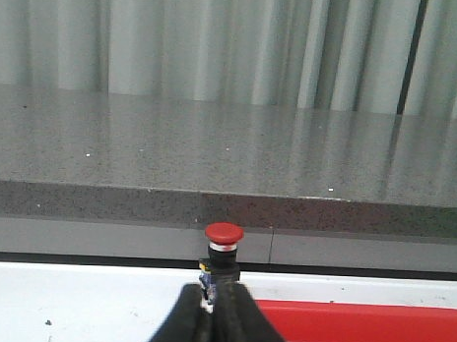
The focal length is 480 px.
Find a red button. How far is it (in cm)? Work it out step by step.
Location: (223, 232)
Endpoints: (205, 233), (243, 233)
Span in pixels = 243 − 205 = 38 px
Actual span ≈ 3.7 cm
Distance = focal length × actual span / span in pixels = 480 × 3.7 / 38 = 46.7 cm
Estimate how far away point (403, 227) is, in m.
0.546
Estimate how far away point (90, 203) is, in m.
0.519
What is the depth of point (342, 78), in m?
1.127
